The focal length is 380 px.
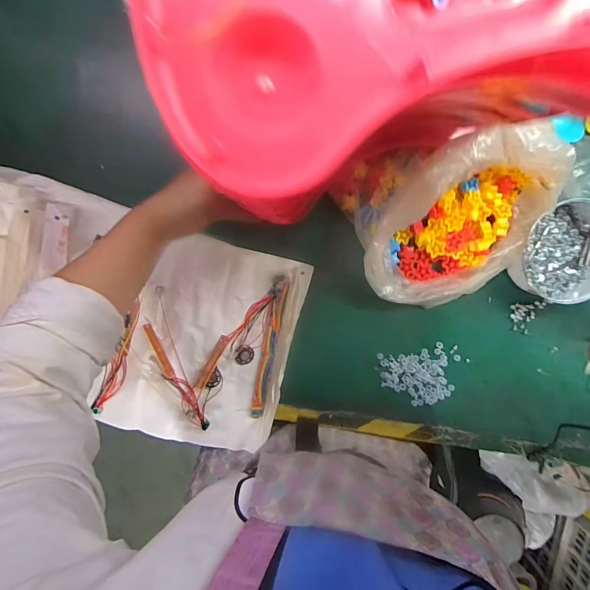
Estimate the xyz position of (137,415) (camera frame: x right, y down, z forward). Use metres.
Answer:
(-0.223, 0.171, 0.543)

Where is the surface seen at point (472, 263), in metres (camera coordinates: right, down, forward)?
(0.260, -0.047, 0.563)

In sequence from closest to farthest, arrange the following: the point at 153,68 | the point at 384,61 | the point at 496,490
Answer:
the point at 153,68 → the point at 384,61 → the point at 496,490

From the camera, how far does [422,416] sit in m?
0.61

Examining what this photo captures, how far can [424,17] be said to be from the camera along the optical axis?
19.9 centimetres

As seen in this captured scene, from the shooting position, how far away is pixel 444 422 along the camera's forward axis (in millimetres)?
608

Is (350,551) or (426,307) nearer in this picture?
(350,551)

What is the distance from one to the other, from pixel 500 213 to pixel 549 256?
0.387 feet

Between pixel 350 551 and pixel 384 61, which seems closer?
pixel 384 61

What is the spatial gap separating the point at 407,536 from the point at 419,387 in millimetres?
369

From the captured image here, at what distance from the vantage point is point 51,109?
0.49 m

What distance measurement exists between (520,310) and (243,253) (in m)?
0.43

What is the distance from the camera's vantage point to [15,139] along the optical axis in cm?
49.7

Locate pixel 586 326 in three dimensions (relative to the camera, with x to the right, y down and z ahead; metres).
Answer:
(0.459, 0.049, 0.604)

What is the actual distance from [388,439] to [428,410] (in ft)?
0.26

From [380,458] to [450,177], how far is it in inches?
15.54

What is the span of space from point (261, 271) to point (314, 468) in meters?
0.30

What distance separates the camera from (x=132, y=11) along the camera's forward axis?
0.16 meters

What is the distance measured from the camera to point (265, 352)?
1.828 feet

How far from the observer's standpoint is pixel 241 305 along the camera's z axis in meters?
0.54

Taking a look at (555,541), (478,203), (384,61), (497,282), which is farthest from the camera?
(555,541)

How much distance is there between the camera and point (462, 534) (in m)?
0.26
